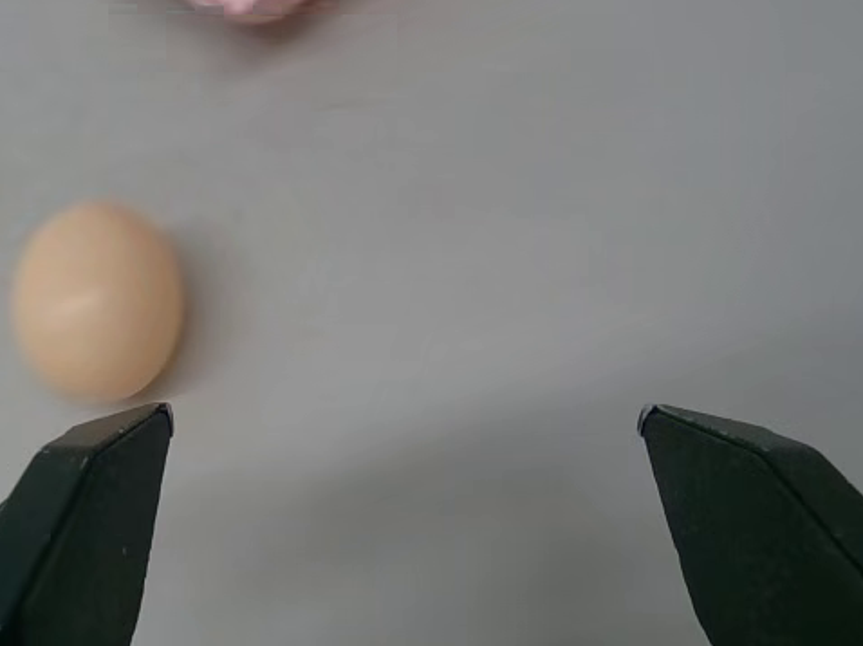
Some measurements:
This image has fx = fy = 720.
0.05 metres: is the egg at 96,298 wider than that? no
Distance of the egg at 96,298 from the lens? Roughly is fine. 6 inches
